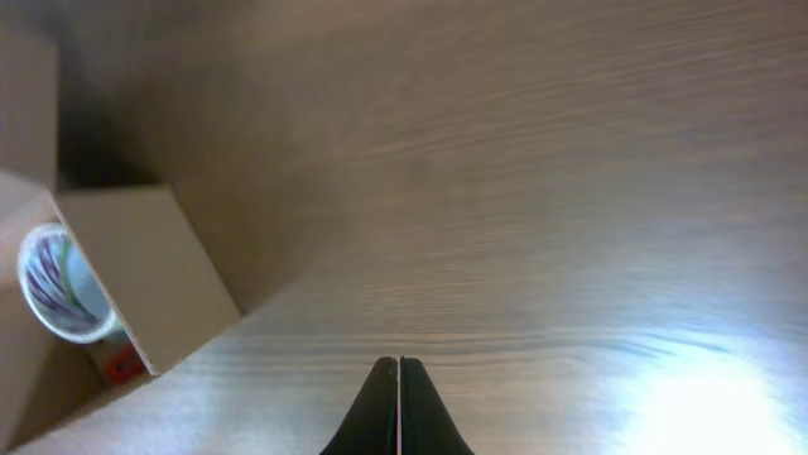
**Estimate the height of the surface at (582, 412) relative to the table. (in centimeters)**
Its height is 0.0 cm.

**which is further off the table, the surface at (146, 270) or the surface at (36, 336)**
The surface at (146, 270) is higher.

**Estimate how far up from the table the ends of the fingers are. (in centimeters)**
The tips are 21.4 cm up.

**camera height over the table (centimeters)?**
The camera is at 29.9 cm.

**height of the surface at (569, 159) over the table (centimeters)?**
Its height is 0.0 cm.

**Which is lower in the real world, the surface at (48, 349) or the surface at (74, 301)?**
It's the surface at (48, 349).

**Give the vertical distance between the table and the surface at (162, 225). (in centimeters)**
It's 2.6 cm up.

